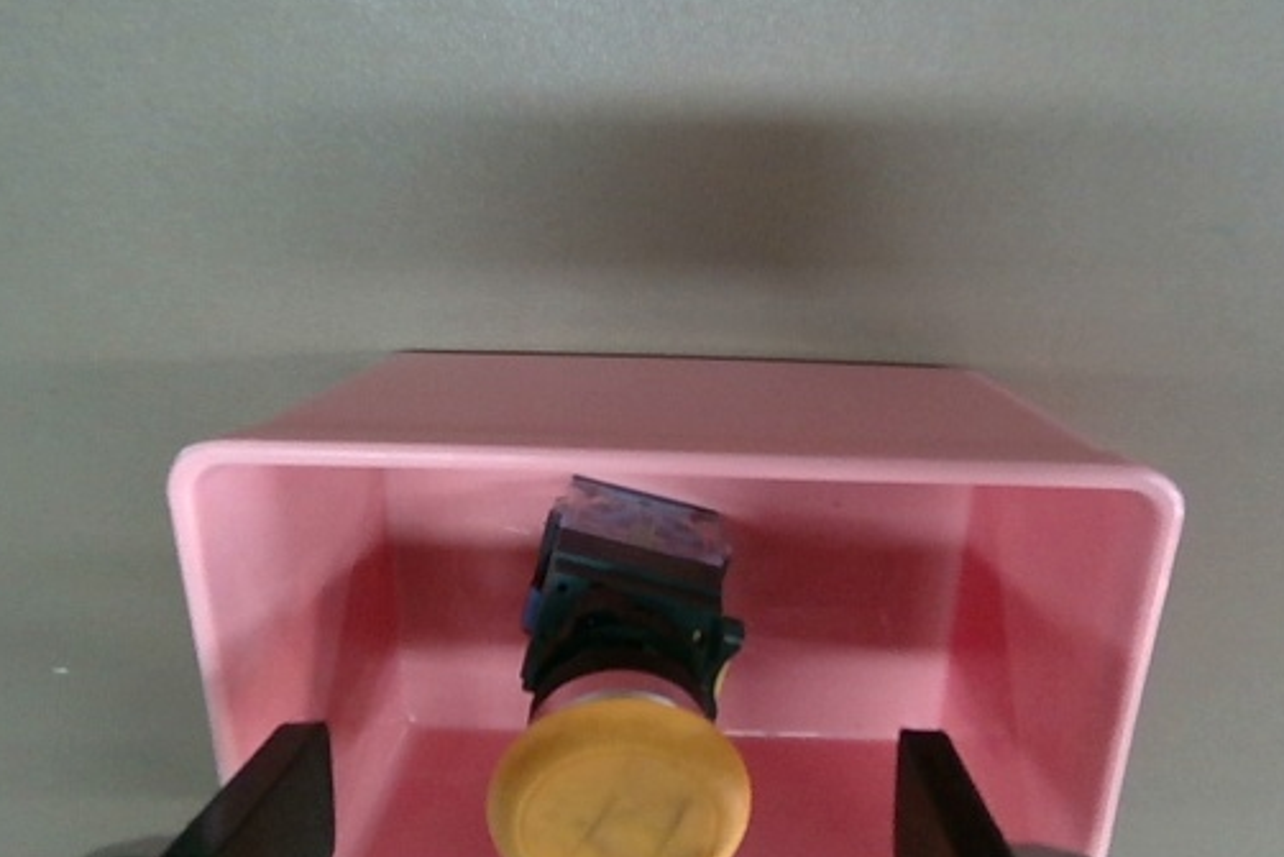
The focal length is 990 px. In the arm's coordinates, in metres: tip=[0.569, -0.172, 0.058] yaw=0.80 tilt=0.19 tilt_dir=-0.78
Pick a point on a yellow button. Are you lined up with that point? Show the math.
Yellow button: at (622, 794)
Where the gripper would land: (624, 755)
Error right in the picture ≈ 0.001 m
Error up in the picture ≈ 0.009 m (as if seen from straight overhead; perspective puts the point's pixel below the landing spot)
Picture right, in the arm's axes = (cos(yaw), sin(yaw)) = (cos(0.80), sin(0.80)) = (0.697, 0.717)
Picture up, in the arm's axes = (-sin(yaw), cos(yaw)) = (-0.717, 0.697)
Move = error right × picture right + error up × picture up = 0.001 × (0.697, 0.717) + 0.009 × (-0.717, 0.697) = (-0.006, 0.007) m
Target = tip + move = (0.569, -0.172) + (-0.006, 0.007) = (0.563, -0.165) m
Length of the move = √((-0.006)² + 0.007²) = 0.009 m
Lined up (within 0.02 m)? 0.009 < 0.02, so yes
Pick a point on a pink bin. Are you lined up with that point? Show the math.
Pink bin: at (952, 569)
Where the gripper would land: (624, 755)
Error right in the picture ≈ 0.071 m
Error up in the picture ≈ 0.002 m
Picture right, in the arm's axes = (cos(yaw), sin(yaw)) = (cos(0.80), sin(0.80)) = (0.697, 0.717)
Picture up, in the arm's axes = (-sin(yaw), cos(yaw)) = (-0.717, 0.697)
Move = error right × picture right + error up × picture up = 0.071 × (0.697, 0.717) + 0.002 × (-0.717, 0.697) = (0.048, 0.052) m
Target = tip + move = (0.569, -0.172) + (0.048, 0.052) = (0.617, -0.120) m
Length of the move = √(0.048² + 0.052²) = 0.071 m
Lined up (within 0.02 m)? 0.071 ≥ 0.02, so no
